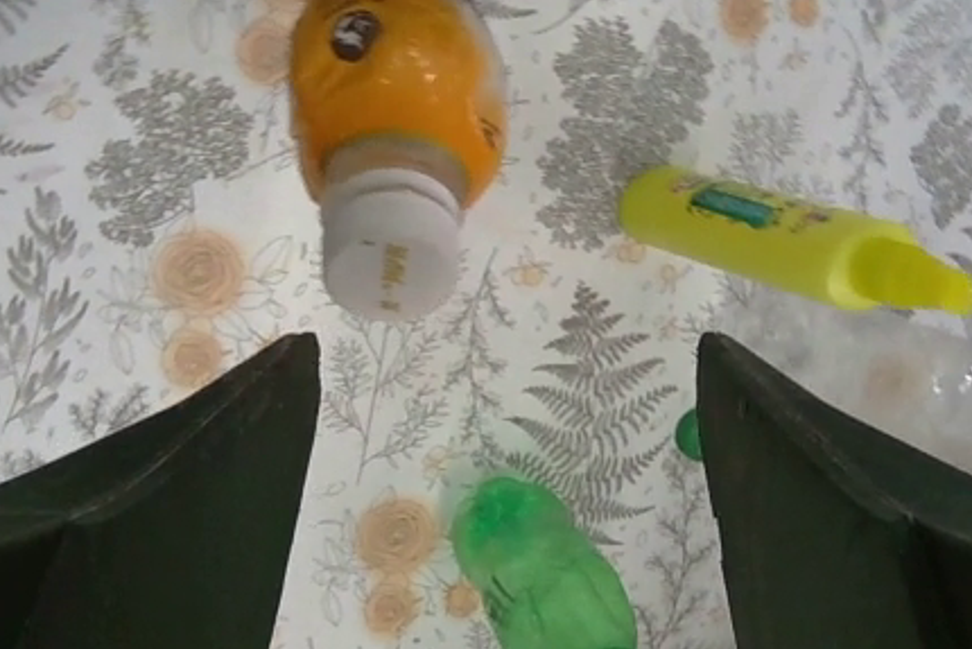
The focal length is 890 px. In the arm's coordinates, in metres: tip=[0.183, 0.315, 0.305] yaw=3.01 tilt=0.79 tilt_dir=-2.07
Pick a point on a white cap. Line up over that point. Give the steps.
White cap: pixel (392, 220)
Spot straight below the gripper: (433, 289)
Gap right in the picture ≈ -0.010 m
Gap up in the picture ≈ 0.016 m
Picture right, in the arm's axes = (cos(yaw), sin(yaw)) = (cos(3.01), sin(3.01)) = (-0.991, 0.131)
Picture up, in the arm's axes = (-sin(yaw), cos(yaw)) = (-0.131, -0.991)
Move = gap right * picture right + gap up * picture up = -0.010 * (-0.991, 0.131) + 0.016 * (-0.131, -0.991) = (0.008, -0.017) m
New position = tip + move = (0.183, 0.315) + (0.008, -0.017) = (0.191, 0.298) m
Length of the move = sqrt(0.008^2 + (-0.017)^2) = 0.019 m
Lined up already (within 0.02 m)? 0.019 < 0.02, so yes
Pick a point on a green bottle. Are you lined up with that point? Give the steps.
Green bottle: pixel (563, 620)
Spot straight below the gripper: (433, 289)
Gap right in the picture ≈ 0.088 m
Gap up in the picture ≈ -0.176 m
Picture right, in the arm's axes = (cos(yaw), sin(yaw)) = (cos(3.01), sin(3.01)) = (-0.991, 0.131)
Picture up, in the arm's axes = (-sin(yaw), cos(yaw)) = (-0.131, -0.991)
Move = gap right * picture right + gap up * picture up = 0.088 * (-0.991, 0.131) + (-0.176) * (-0.131, -0.991) = (-0.064, 0.186) m
New position = tip + move = (0.183, 0.315) + (-0.064, 0.186) = (0.119, 0.501) m
Length of the move = sqrt((-0.064)^2 + 0.186^2) = 0.197 m
Lined up (within 0.02 m)? 0.197 >= 0.02, so no
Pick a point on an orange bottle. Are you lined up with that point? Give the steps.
Orange bottle: pixel (398, 78)
Spot straight below the gripper: (433, 289)
Gap right in the picture ≈ -0.003 m
Gap up in the picture ≈ 0.045 m
Picture right, in the arm's axes = (cos(yaw), sin(yaw)) = (cos(3.01), sin(3.01)) = (-0.991, 0.131)
Picture up, in the arm's axes = (-sin(yaw), cos(yaw)) = (-0.131, -0.991)
Move = gap right * picture right + gap up * picture up = -0.003 * (-0.991, 0.131) + 0.045 * (-0.131, -0.991) = (-0.003, -0.045) m
New position = tip + move = (0.183, 0.315) + (-0.003, -0.045) = (0.180, 0.270) m
Length of the move = sqrt((-0.003)^2 + (-0.045)^2) = 0.045 m
Lined up (within 0.02 m)? 0.045 >= 0.02, so no
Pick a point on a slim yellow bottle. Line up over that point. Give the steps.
Slim yellow bottle: pixel (844, 258)
Spot straight below the gripper: (433, 289)
Gap right in the picture ≈ 0.172 m
Gap up in the picture ≈ -0.018 m (measured parallel to the ground, though from here the point appears above the landing spot)
Picture right, in the arm's axes = (cos(yaw), sin(yaw)) = (cos(3.01), sin(3.01)) = (-0.991, 0.131)
Picture up, in the arm's axes = (-sin(yaw), cos(yaw)) = (-0.131, -0.991)
Move = gap right * picture right + gap up * picture up = 0.172 * (-0.991, 0.131) + (-0.018) * (-0.131, -0.991) = (-0.168, 0.040) m
New position = tip + move = (0.183, 0.315) + (-0.168, 0.040) = (0.015, 0.355) m
Length of the move = sqrt((-0.168)^2 + 0.040^2) = 0.173 m
Lined up already (within 0.02 m)? 0.173 >= 0.02, so no
